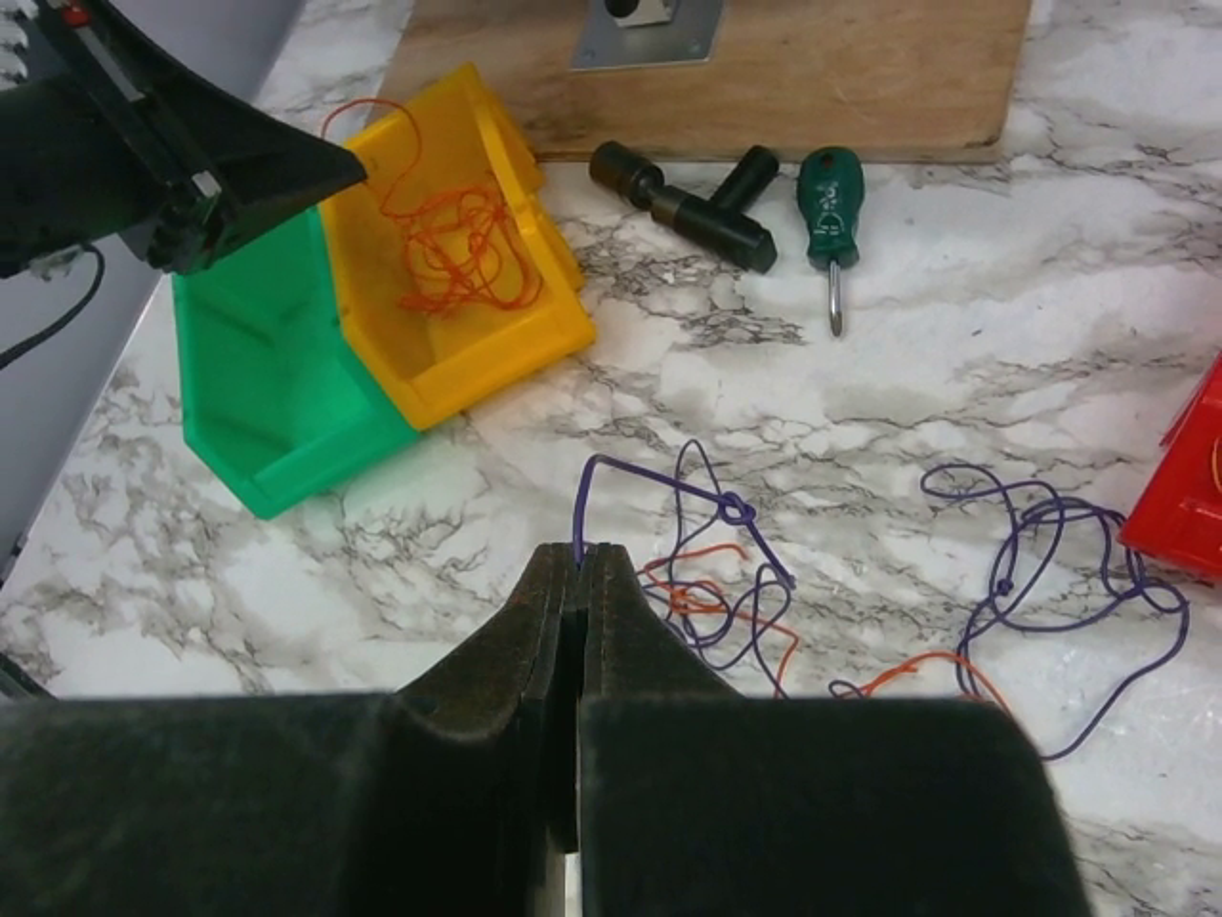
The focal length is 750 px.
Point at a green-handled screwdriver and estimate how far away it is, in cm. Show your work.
Pixel: (831, 201)
Endpoints: (830, 148), (830, 318)
Span in pixels = 318 - 148 = 170 px
Real span ≈ 8.5 cm
Depth = focal length * real span / span in pixels = 750 * 8.5 / 170 = 37.5 cm
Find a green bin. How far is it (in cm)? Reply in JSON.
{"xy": [270, 383], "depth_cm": 51.3}
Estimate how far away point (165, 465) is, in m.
0.558
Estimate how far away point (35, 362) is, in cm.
62.3
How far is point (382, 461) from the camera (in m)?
0.473
